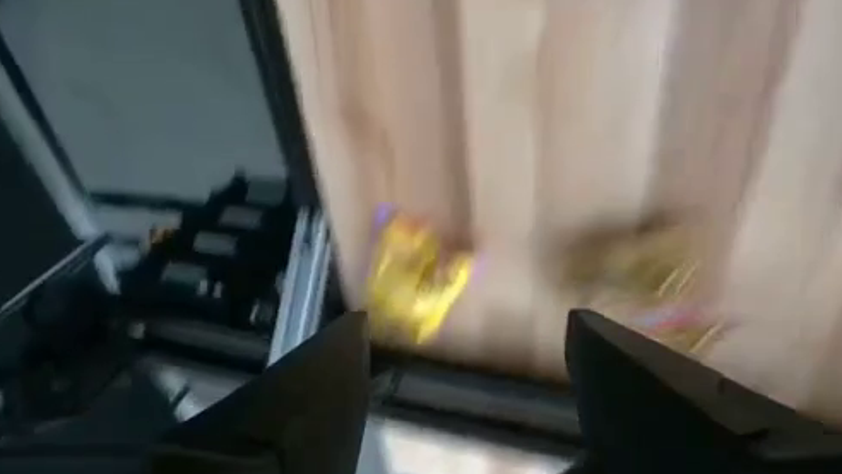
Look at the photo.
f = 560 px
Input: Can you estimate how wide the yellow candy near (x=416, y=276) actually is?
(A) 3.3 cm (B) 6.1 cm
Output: (B)
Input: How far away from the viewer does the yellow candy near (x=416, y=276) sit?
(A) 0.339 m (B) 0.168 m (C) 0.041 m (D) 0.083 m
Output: (A)
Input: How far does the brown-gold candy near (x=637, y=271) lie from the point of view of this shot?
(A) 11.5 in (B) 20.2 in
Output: (A)
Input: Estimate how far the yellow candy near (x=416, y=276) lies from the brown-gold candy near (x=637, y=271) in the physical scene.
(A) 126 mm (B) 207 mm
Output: (A)
